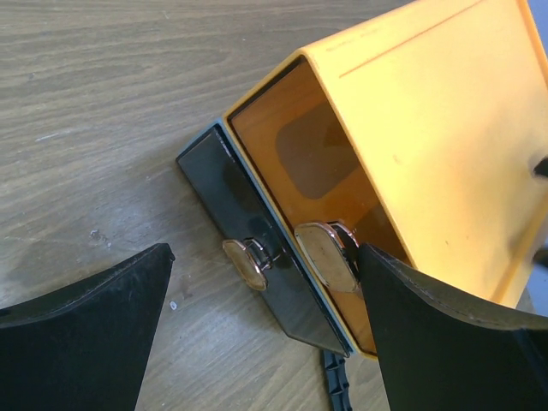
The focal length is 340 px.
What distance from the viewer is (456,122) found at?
16.8 centimetres

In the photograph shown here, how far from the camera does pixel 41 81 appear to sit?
19.7 centimetres

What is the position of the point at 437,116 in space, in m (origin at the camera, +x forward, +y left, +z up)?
(0.159, -0.077, 0.044)

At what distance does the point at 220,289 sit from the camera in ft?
0.796

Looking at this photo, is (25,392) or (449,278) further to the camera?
(449,278)

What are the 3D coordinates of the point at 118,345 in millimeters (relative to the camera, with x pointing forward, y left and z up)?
(102, 48, -42)

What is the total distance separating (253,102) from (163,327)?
0.512 ft

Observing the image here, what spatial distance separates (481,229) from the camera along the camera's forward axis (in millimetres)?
169

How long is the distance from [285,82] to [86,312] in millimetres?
102

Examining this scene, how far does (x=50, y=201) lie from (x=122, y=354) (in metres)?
0.130

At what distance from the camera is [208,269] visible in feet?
0.786

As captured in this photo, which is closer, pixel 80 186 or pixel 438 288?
pixel 438 288

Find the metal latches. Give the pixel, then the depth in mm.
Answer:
(325, 255), 149 mm

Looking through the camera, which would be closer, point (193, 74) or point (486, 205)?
point (486, 205)

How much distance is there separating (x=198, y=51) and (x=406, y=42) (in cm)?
16.5

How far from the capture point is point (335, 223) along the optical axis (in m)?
0.147

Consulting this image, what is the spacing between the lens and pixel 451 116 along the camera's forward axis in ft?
0.545

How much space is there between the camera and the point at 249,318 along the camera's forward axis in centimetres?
25.3
